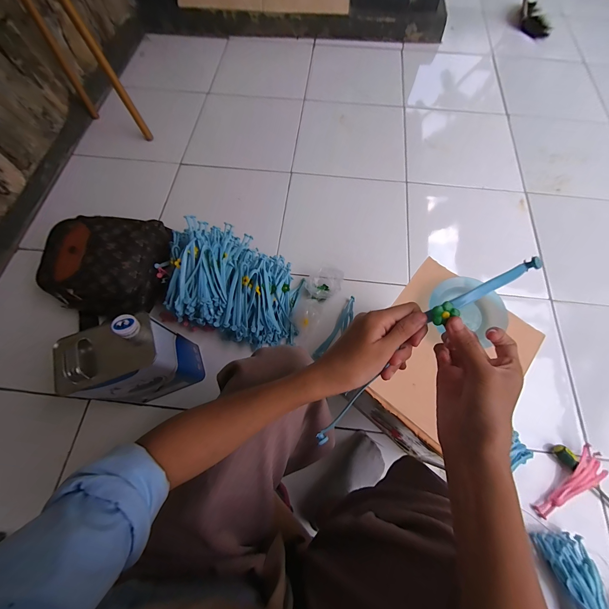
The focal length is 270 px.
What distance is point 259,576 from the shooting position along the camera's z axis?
336mm

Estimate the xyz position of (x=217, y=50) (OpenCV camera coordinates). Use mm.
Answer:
(-371, -1087, 1187)

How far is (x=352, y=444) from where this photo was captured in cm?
60.9

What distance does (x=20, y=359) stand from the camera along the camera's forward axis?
2.714ft

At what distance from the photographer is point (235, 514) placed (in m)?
0.33

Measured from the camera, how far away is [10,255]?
2.552 ft

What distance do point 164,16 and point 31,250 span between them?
112.3 centimetres

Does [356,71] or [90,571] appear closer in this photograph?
[90,571]

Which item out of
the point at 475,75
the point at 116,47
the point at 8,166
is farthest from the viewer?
the point at 475,75

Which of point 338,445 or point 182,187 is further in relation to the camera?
point 182,187

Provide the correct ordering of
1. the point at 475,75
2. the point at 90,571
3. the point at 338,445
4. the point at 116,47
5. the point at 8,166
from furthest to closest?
1. the point at 475,75
2. the point at 116,47
3. the point at 8,166
4. the point at 338,445
5. the point at 90,571

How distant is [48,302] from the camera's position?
31.42 inches

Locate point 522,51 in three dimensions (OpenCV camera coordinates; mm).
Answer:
(968, -1121, 1210)

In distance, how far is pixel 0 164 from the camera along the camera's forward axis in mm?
753

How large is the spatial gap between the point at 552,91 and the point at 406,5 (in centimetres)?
69.8

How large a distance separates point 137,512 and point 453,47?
2006mm

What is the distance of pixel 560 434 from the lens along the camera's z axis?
2.020 ft

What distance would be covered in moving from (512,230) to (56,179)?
144.9 cm

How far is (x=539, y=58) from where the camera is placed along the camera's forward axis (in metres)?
1.18

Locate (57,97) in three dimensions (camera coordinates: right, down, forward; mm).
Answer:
(-796, -668, 902)

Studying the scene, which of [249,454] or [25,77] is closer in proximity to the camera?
[249,454]

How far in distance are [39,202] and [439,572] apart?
1.24 meters

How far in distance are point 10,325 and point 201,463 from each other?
850 mm
